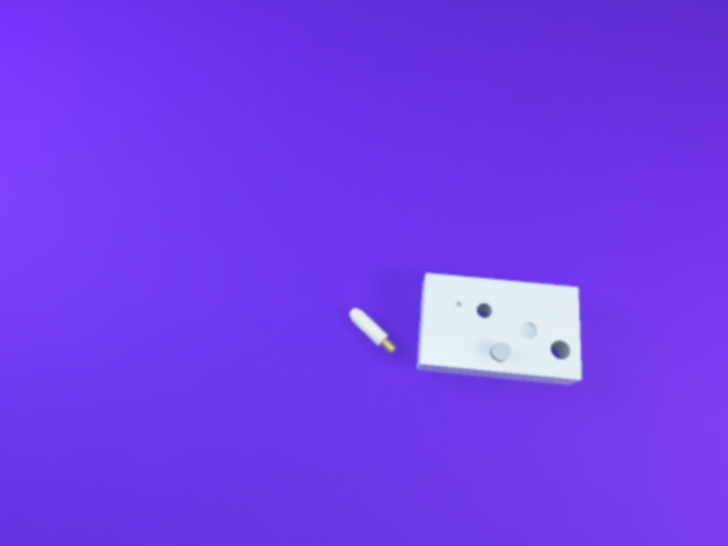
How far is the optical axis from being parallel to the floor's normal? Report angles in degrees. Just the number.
20
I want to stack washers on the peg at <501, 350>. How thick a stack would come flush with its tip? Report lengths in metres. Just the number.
0.009
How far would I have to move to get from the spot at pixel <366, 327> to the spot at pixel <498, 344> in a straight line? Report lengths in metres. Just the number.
0.120
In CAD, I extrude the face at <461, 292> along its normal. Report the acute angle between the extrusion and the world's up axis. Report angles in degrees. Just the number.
0
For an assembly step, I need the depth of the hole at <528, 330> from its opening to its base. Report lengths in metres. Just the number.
0.005
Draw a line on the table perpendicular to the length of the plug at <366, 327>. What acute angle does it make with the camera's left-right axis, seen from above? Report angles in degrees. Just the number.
45
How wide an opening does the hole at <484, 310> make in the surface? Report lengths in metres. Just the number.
0.015
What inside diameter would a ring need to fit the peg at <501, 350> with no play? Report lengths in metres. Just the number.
0.017
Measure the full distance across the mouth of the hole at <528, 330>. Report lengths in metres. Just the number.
0.016
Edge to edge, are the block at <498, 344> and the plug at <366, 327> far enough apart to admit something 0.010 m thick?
yes
